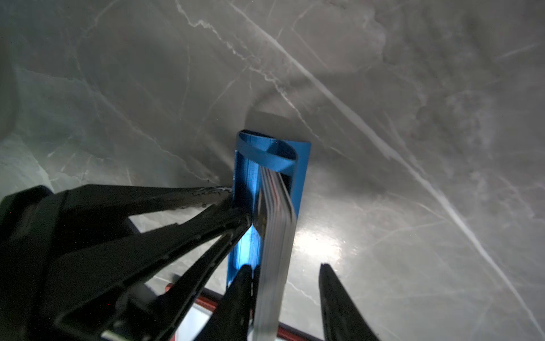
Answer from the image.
### So is pixel (185,260) further from the camera than 29 centimetres, would you say?
A. No B. Yes
A.

### depth from camera for pixel (249,230)
A. 5.9 centimetres B. 12.7 centimetres
B.

### How far is pixel (211,90) from where the picture was taken?
A. 23.8 centimetres B. 6.5 centimetres C. 3.4 centimetres D. 12.5 centimetres
D.

### How far apart, point to point, are pixel (155,14) and pixel (249,230)?
A. 35.0 centimetres B. 55.0 centimetres C. 14.2 centimetres D. 22.3 centimetres
C.

### Find the distance between pixel (211,90) and pixel (475,215).
A. 29.9 centimetres B. 17.4 centimetres
B.

### Work out how far pixel (127,128) is from the camera's viewpoint.
A. 40.8 centimetres B. 24.5 centimetres C. 8.8 centimetres D. 14.7 centimetres
D.

### Checking: how far is pixel (155,14) from my camera right now?
A. 20.2 centimetres B. 12.1 centimetres
B.

